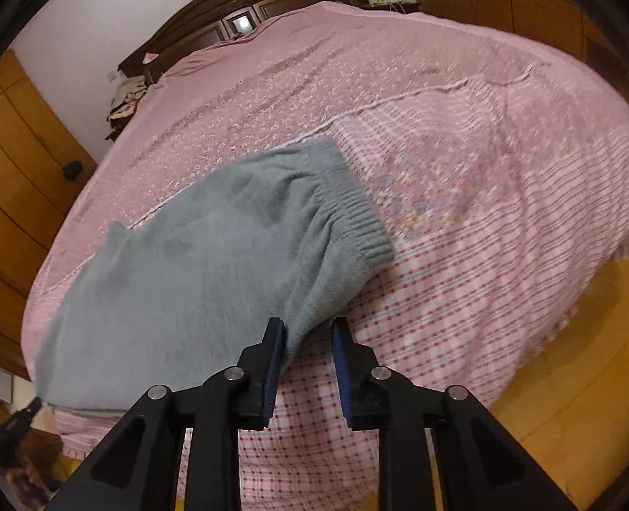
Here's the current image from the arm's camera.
Is distance camera to the spot at pixel x=235, y=147 smaller than 15 inches? Yes or no? Answer: yes
How far does the spot at pixel x=154, y=356 lie from the point of view of this shot? Answer: approximately 6.1 inches
Give me the range from the camera to the spot at pixel x=331, y=445. Answer: approximately 4.1 inches
quick q: the spot at pixel x=357, y=420 farther from cam than the spot at pixel x=275, y=205? Yes or no? Answer: no
